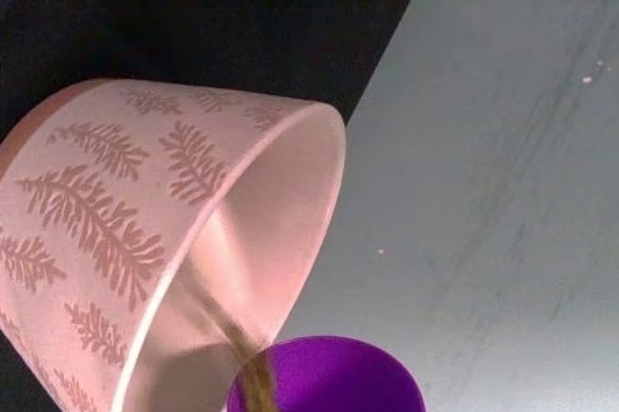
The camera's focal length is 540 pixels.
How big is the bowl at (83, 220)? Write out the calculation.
True span ≈ 10.0 cm
Opposite edges: (42, 384), (238, 91)
Apparent span = √((238 - 42)² + (384 - 91)²) = 353 px
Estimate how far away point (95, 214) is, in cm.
13.1
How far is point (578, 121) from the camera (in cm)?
69.3
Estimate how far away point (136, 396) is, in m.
0.197
